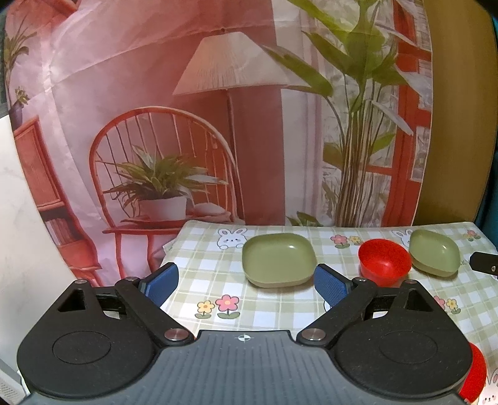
Could the gripper sweep through the whole right half of the photo and hit the part of the smaller red bowl at pixel 384,262?
yes
I want a half-size crop that excludes the part of the smaller red bowl at pixel 384,262. Which half do I discard, left or right?
right
